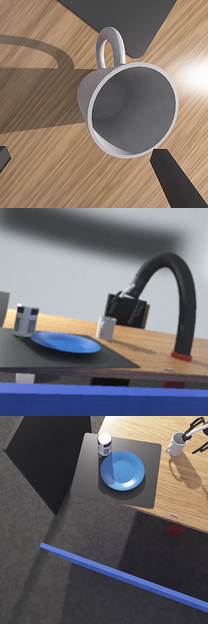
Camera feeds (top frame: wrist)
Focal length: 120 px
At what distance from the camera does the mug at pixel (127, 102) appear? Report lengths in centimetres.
Around 19 cm.

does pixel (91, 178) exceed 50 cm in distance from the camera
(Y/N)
N.

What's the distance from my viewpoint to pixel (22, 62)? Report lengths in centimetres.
Around 15 cm.

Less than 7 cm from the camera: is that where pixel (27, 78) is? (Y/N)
N.

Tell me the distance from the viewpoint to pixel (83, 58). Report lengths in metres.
Around 0.17 m.

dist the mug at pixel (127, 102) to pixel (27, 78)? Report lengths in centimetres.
Around 15 cm.

